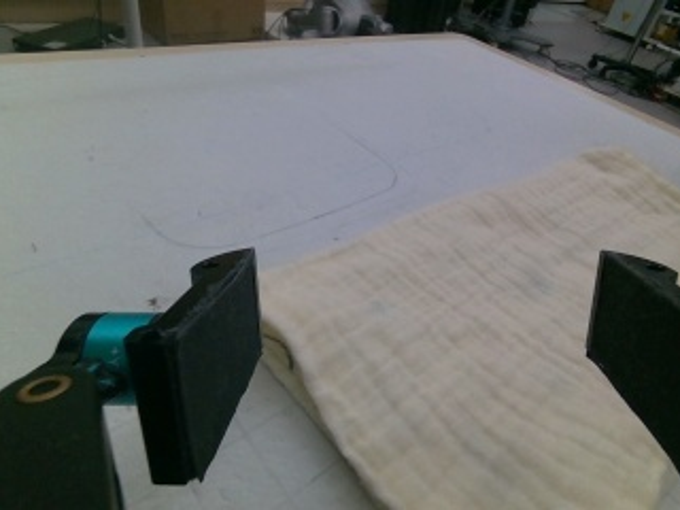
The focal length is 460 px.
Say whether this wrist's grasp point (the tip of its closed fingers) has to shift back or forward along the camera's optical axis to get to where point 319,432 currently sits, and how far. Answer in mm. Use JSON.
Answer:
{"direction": "forward", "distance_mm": 36}

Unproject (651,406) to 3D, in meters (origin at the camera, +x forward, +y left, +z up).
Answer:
(0.074, -0.053, -0.026)

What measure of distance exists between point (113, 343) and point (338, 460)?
0.293ft

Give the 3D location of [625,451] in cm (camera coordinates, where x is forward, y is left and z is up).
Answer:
(15.5, -10.2, -7.0)

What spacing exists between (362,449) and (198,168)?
0.576 ft

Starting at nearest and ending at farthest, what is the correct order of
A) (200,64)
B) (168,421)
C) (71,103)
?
(168,421)
(71,103)
(200,64)

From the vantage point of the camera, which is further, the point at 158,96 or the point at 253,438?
the point at 158,96

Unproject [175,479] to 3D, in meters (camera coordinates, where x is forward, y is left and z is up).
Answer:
(0.068, 0.023, -0.032)

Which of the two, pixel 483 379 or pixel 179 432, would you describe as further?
pixel 483 379

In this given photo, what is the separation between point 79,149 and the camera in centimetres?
25.3

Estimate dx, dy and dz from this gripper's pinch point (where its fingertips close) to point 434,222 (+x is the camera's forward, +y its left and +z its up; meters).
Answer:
(0.119, -0.029, 0.024)

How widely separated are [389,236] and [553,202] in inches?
4.65

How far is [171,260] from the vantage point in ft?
0.653

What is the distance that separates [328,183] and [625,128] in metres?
0.335

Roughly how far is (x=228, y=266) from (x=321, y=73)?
0.346 m

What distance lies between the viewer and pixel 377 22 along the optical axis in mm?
2354

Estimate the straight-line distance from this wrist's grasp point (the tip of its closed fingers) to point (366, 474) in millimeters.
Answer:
65

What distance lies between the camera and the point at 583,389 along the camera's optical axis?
174 millimetres

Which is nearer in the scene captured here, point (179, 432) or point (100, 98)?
point (179, 432)

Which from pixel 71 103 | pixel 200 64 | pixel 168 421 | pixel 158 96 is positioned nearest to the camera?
pixel 168 421

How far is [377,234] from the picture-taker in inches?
8.49

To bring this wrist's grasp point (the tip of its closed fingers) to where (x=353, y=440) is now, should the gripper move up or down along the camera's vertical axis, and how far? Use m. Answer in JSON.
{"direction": "down", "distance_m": 0.051}

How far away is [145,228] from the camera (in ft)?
0.697

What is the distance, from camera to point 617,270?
8.7 cm

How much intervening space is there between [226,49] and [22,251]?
0.912 ft

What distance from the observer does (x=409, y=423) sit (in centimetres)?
15.3

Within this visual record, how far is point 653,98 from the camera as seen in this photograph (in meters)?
2.760
